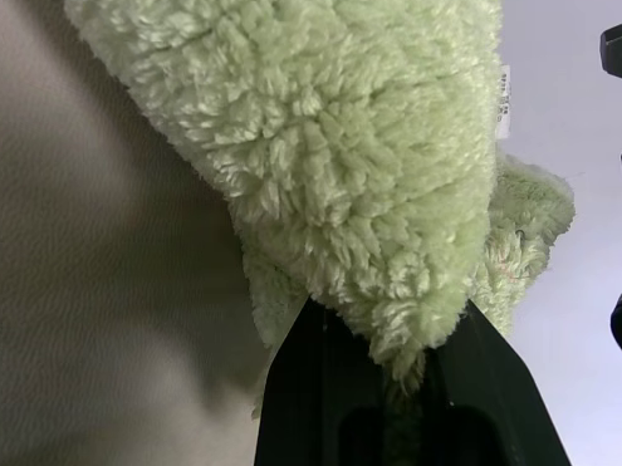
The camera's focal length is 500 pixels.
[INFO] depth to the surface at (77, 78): 8 cm.
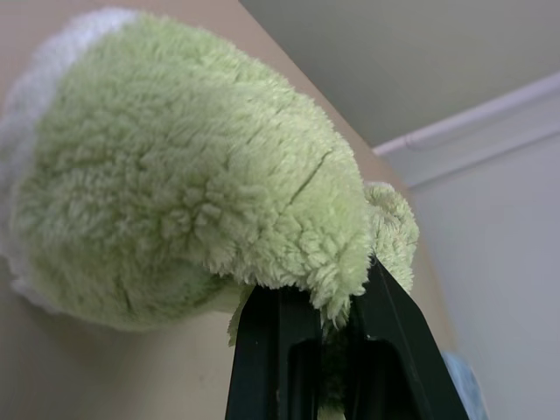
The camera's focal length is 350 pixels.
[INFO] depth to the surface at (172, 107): 7 cm.
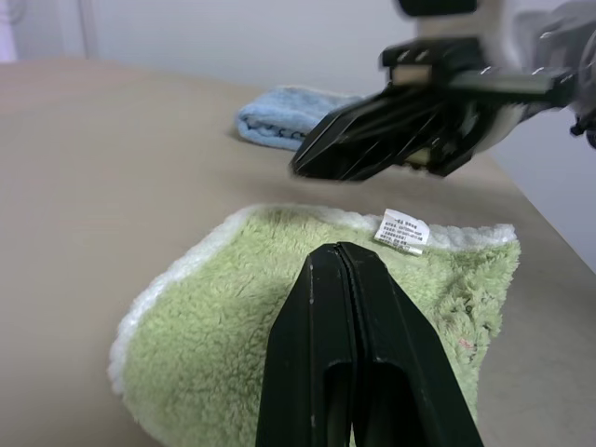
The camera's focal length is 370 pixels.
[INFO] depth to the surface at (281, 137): 41 cm.
